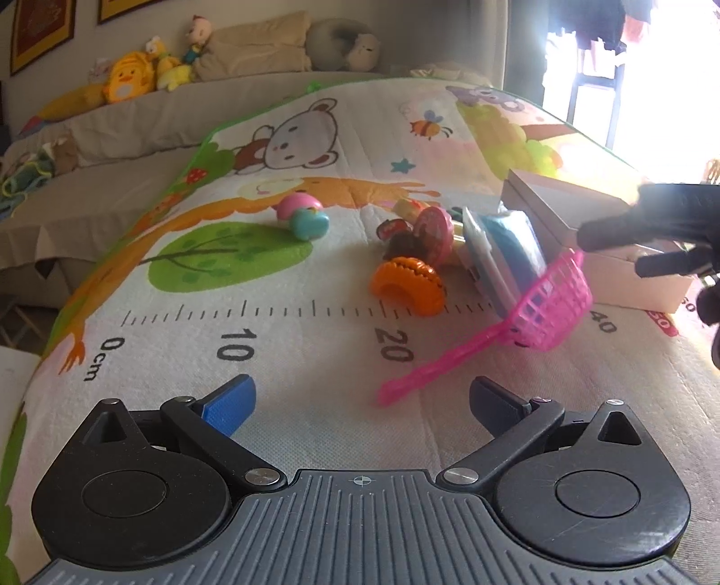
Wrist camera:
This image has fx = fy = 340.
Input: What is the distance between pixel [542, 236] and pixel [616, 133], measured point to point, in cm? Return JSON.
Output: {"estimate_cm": 282.2}
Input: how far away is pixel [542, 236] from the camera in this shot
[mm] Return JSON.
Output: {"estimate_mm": 281}
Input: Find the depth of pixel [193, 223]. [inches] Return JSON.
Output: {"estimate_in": 14.1}
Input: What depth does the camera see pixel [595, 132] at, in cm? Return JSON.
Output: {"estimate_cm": 216.5}
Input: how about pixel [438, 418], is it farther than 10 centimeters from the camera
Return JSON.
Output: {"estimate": true}
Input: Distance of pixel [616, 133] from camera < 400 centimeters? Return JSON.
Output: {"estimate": true}
